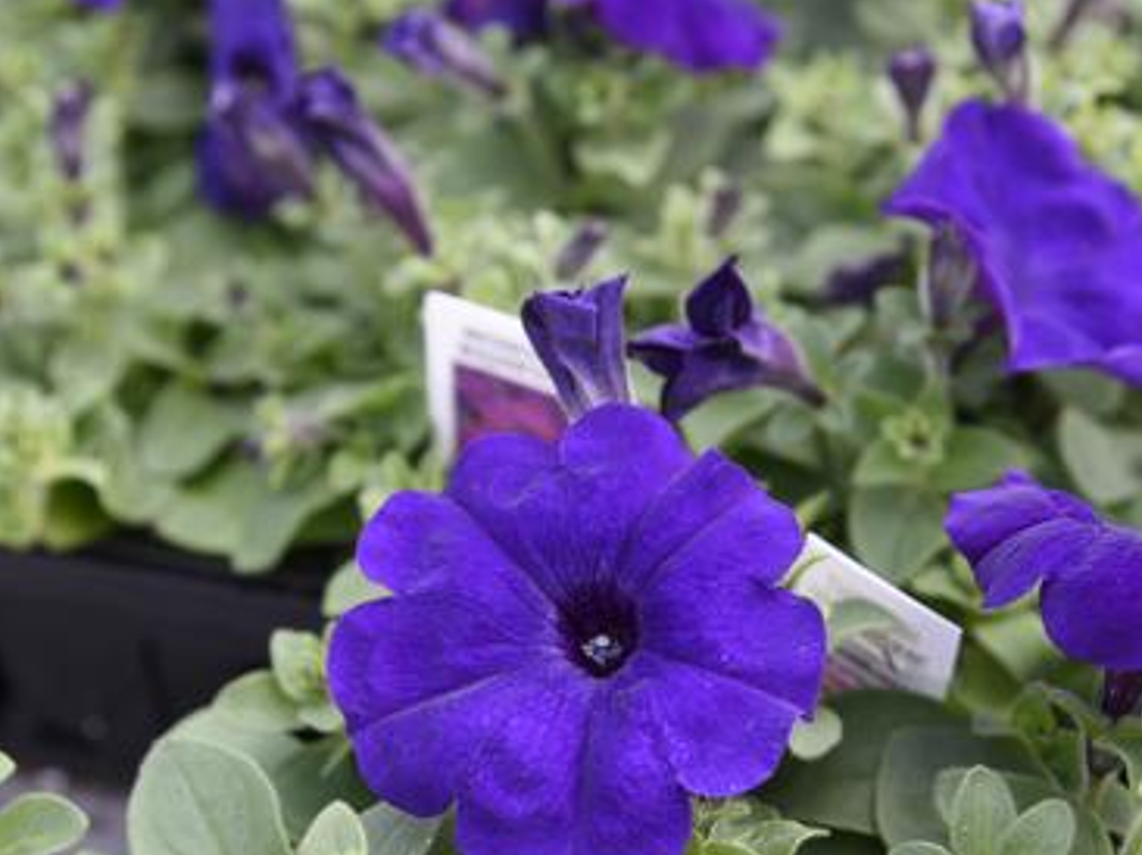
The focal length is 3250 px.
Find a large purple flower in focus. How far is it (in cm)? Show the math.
Pixel: (578, 650)
Opposite edges: (372, 787), (790, 513)
Size in the image = √((790 - 372)² + (787 - 513)²) = 500 px
Actual size ≈ 7.5 cm
Depth = focal length · actual size / size in the image = 3250 · 7.5 / 500 = 48.8 cm
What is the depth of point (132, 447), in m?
0.650
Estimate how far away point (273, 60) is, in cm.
67.0
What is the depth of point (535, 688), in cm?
49.1
